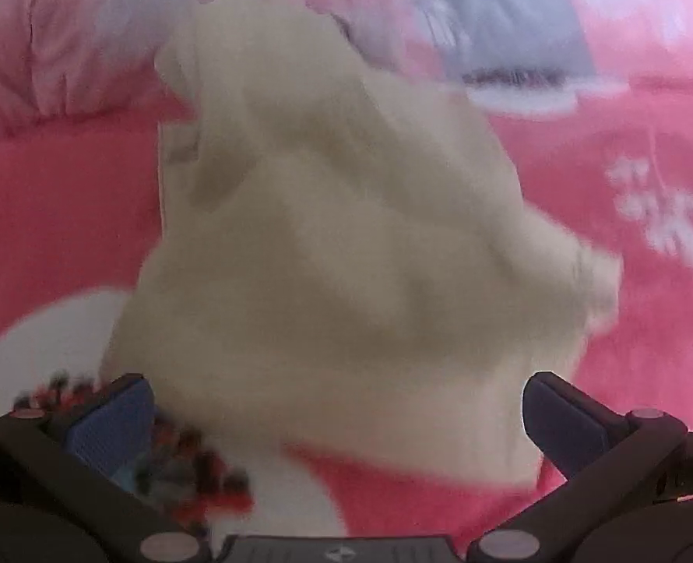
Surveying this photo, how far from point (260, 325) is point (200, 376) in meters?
0.033

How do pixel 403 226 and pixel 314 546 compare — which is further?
pixel 403 226

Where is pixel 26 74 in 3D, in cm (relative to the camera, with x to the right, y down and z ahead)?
(-32.7, -20.7, 49.3)

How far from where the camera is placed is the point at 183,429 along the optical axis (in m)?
0.236

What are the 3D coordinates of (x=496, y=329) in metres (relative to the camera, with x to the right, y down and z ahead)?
(0.058, 0.019, 0.219)

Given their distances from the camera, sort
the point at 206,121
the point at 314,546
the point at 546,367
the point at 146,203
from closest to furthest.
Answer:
1. the point at 314,546
2. the point at 546,367
3. the point at 206,121
4. the point at 146,203

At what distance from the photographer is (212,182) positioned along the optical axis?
26.3 centimetres

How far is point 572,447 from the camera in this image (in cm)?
10.8

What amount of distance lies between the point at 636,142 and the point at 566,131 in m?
0.060

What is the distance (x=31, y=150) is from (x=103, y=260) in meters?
0.236

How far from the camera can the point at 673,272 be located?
0.962 feet

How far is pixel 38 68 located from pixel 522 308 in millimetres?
516

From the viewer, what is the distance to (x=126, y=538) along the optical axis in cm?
6.1

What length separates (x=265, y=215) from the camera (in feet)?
0.789

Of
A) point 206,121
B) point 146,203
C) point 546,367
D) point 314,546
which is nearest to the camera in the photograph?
point 314,546

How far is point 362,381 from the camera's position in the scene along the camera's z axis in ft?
0.717

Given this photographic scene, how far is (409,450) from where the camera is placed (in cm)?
21.7

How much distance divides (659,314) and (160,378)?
0.247 m

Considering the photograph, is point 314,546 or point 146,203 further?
point 146,203

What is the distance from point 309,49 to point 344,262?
0.361ft

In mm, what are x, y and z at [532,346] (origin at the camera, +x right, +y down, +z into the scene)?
(70, 25, 208)

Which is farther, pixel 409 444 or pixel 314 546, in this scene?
pixel 409 444

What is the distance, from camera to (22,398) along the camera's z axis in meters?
0.251
